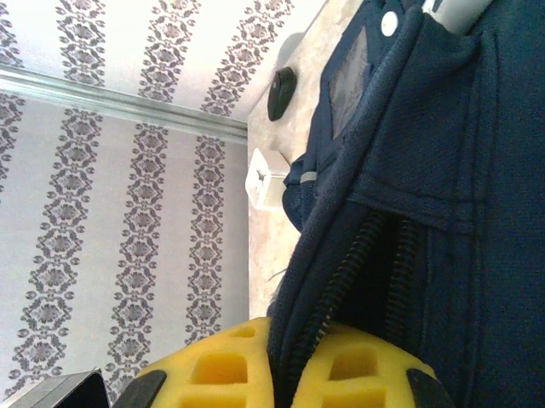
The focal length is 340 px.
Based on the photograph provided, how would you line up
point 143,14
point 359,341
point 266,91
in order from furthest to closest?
point 266,91, point 143,14, point 359,341

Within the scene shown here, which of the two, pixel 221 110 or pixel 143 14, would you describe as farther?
pixel 221 110

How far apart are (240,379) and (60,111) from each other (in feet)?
2.490

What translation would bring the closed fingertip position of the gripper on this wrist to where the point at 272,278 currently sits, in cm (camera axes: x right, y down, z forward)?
(0.0, 8.3, 46.8)

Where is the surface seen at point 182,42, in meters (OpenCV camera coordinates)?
(-0.158, -0.289, 0.583)

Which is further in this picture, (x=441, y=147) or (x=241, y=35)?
(x=241, y=35)

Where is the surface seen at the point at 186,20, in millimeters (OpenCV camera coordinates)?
(-140, -306, 542)

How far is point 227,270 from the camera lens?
713mm

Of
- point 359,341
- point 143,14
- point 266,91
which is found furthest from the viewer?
point 266,91

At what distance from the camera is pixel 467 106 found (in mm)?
89

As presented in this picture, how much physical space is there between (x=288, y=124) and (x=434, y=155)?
51.0 centimetres

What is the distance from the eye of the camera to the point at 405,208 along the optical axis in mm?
78

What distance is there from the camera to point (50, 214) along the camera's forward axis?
1.974ft

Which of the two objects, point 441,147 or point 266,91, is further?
point 266,91

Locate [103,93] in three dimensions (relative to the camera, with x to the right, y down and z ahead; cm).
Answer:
(-35.0, -23.6, 68.8)

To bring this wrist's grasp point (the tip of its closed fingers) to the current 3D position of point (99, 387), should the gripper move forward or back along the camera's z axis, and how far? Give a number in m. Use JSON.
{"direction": "forward", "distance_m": 0.053}

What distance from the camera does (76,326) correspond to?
56.7cm

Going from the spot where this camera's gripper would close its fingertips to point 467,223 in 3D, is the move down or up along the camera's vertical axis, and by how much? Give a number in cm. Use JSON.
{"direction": "up", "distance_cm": 3.1}

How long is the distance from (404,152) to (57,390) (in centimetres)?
15.0

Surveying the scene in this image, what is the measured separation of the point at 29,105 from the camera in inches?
25.17

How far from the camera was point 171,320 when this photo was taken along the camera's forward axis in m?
0.636

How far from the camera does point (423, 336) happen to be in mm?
81

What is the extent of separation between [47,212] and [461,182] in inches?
27.14

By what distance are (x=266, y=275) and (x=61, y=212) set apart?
0.394 metres

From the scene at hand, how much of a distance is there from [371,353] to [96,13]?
639mm

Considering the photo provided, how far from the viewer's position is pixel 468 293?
0.272 ft

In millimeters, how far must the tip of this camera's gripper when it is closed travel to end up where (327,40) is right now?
491
